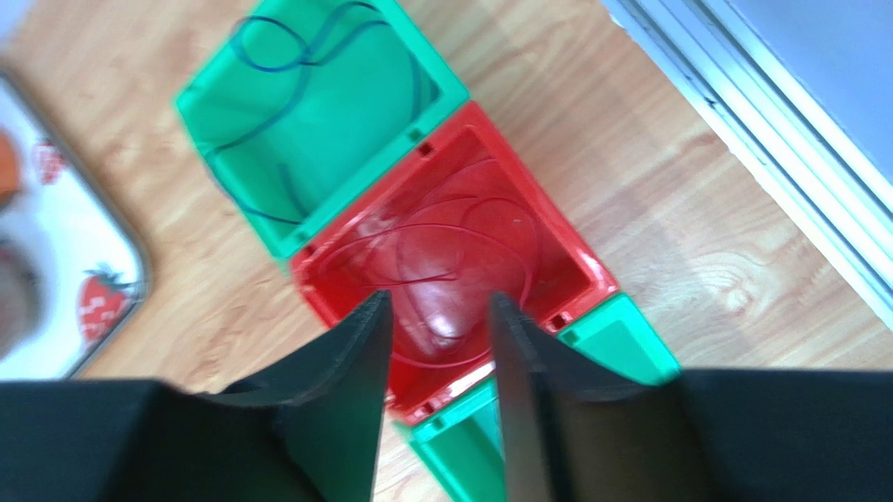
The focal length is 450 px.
The strawberry-printed tray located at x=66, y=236 and the green bin located at x=361, y=91, which one is more close to the robot fingers? Tell me briefly. -> the green bin
